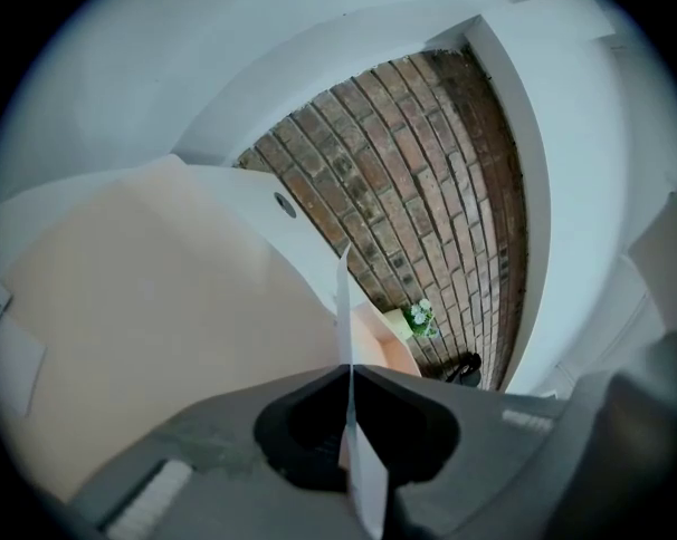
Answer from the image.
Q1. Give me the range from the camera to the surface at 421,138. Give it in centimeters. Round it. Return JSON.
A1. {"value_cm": 35}

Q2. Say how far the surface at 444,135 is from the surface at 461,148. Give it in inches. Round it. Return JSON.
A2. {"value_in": 3}

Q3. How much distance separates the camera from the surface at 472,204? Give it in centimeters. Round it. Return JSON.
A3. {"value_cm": 43}

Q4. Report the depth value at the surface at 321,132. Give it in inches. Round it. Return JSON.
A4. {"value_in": 14}

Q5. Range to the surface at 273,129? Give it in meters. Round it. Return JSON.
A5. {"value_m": 0.34}

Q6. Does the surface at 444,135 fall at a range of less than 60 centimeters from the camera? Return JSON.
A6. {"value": true}

